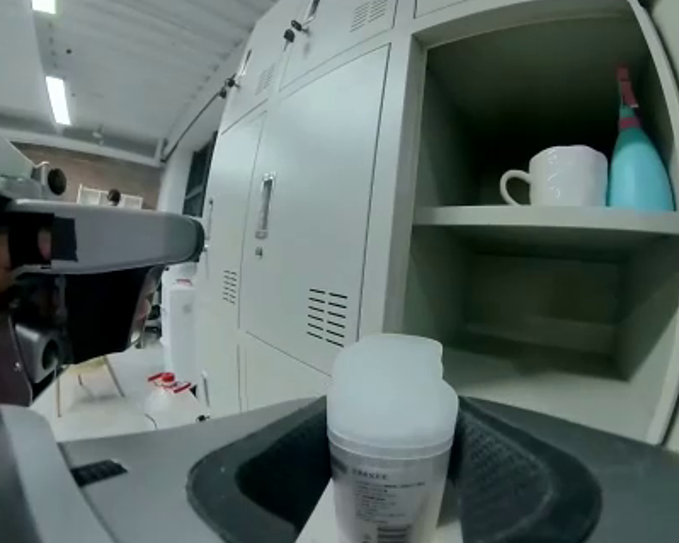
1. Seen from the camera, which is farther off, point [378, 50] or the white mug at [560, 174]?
point [378, 50]
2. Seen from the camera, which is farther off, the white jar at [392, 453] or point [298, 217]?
point [298, 217]
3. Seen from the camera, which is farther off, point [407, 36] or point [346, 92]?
point [346, 92]
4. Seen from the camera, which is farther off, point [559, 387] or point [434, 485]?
point [559, 387]
